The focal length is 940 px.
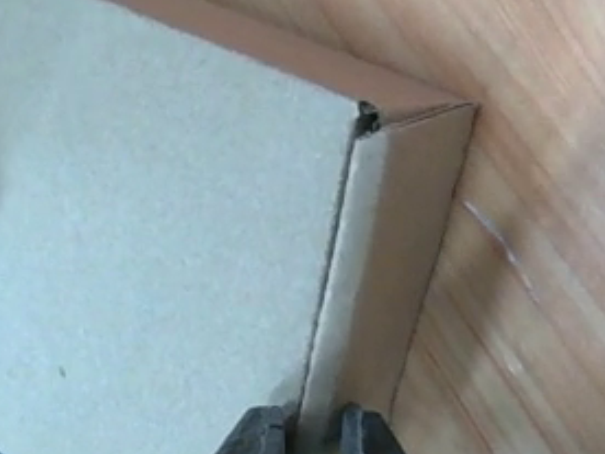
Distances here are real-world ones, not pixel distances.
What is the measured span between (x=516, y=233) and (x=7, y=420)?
0.118 metres

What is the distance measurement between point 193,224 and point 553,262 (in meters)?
0.055

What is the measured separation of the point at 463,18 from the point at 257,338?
0.056 meters

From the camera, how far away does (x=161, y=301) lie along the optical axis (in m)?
0.157

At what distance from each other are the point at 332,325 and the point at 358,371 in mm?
13

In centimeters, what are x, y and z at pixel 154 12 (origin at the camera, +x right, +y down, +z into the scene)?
(-2.3, -3.3, 14.9)

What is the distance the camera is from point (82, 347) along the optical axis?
174mm

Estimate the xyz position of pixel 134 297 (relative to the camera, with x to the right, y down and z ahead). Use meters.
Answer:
(-0.029, 0.012, 0.161)

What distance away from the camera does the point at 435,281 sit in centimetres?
15.1

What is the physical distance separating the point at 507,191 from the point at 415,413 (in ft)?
0.144

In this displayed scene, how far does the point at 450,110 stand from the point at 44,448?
4.43 inches

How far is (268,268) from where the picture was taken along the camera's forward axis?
0.140m

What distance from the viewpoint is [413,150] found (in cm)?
13.0

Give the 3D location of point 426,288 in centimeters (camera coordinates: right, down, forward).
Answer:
(2.0, 1.0, 15.2)

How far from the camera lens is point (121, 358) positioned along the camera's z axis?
0.167 m

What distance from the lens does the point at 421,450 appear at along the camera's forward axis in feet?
0.522

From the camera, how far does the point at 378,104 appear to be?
0.126m

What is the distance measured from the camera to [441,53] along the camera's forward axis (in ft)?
0.474
